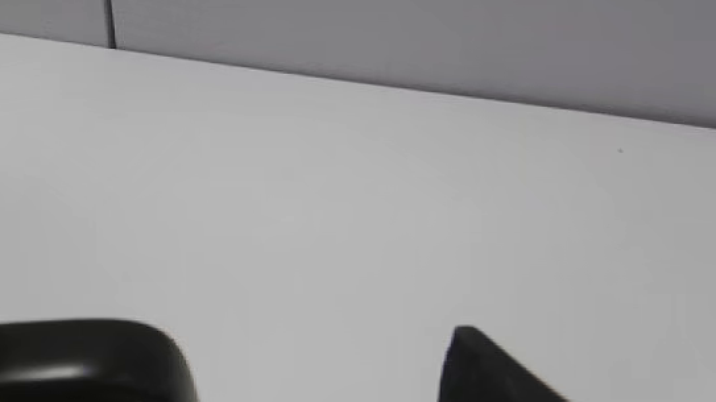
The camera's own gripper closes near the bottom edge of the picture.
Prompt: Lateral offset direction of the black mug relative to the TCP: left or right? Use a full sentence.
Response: With respect to the fingers, the black mug is located on the left.

